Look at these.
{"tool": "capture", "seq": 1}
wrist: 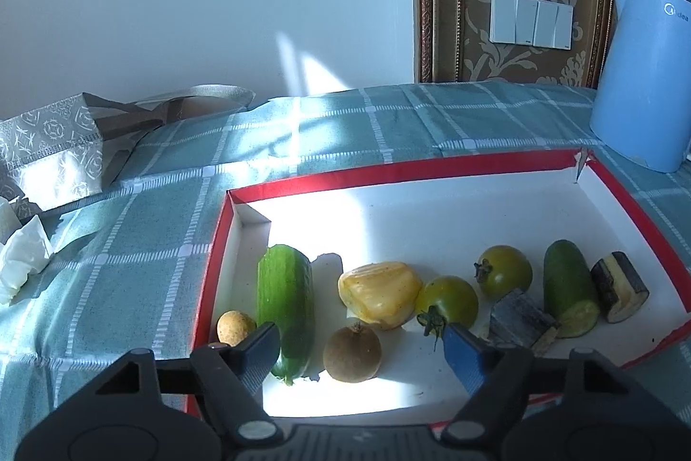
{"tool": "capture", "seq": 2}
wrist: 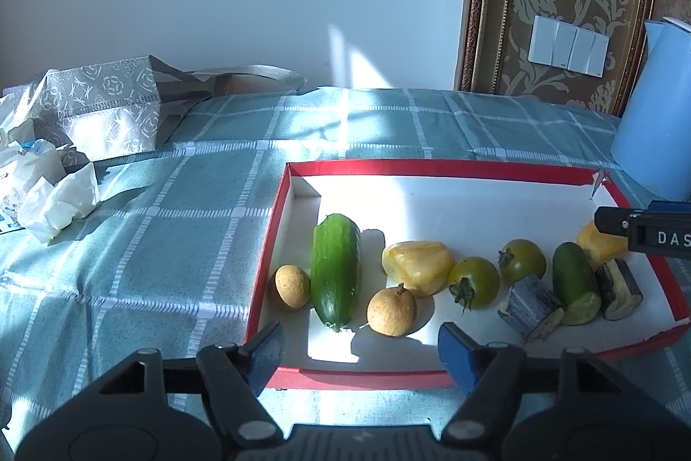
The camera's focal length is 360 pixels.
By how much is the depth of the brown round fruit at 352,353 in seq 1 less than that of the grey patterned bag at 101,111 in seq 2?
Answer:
16.7 centimeters
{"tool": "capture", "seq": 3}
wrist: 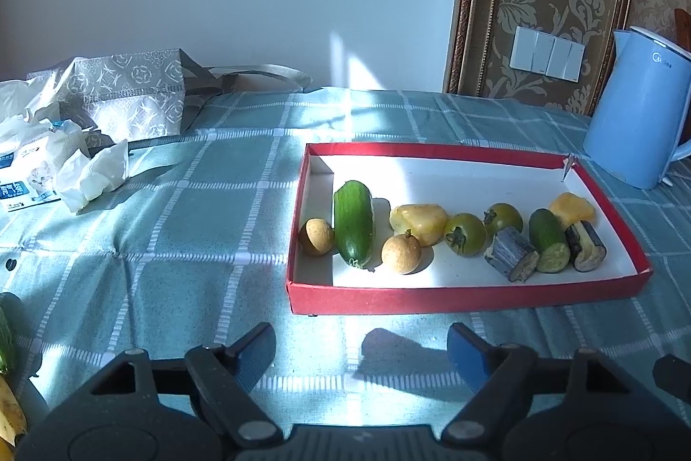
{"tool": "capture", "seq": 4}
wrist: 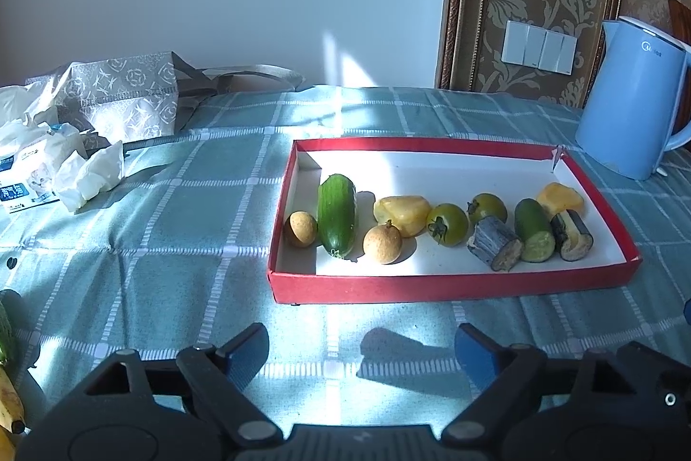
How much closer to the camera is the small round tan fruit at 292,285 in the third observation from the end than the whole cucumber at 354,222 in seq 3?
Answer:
5.3 centimeters
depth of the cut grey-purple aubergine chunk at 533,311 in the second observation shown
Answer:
19.0 centimeters
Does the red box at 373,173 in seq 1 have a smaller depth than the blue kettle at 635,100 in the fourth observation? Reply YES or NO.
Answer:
YES
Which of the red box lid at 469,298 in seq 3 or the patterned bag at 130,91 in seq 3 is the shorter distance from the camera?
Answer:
the red box lid
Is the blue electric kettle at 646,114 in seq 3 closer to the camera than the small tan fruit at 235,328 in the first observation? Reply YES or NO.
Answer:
NO
